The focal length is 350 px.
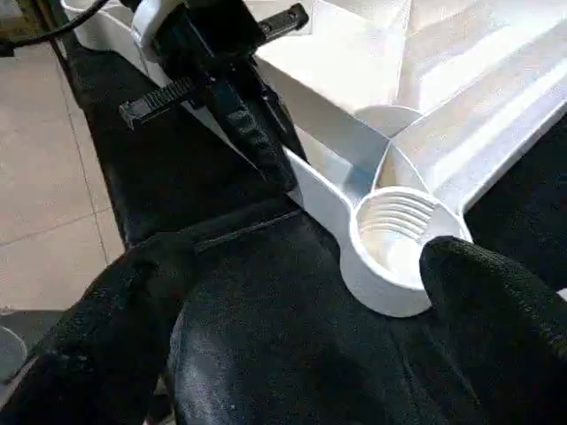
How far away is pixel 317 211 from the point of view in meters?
0.21

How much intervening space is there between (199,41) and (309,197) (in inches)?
4.08

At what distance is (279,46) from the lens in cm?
36.0

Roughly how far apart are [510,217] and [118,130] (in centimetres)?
29.5

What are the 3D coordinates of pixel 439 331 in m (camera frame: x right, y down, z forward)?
(0.084, 0.062, 0.186)

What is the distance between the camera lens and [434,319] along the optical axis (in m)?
0.19

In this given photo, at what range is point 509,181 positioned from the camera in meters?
0.25

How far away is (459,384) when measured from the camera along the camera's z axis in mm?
168

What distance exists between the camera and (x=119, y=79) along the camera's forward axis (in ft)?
1.03

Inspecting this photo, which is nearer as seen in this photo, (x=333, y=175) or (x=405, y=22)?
(x=333, y=175)

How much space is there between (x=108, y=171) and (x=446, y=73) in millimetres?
334

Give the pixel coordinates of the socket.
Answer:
[399,243]

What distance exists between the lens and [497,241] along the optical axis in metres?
0.22

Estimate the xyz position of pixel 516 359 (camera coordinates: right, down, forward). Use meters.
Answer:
(0.043, 0.026, 0.063)

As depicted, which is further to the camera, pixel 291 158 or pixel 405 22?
pixel 405 22

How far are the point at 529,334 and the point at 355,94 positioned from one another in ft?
0.94

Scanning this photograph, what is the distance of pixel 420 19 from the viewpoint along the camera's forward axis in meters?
0.45

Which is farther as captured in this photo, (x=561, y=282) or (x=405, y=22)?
(x=405, y=22)
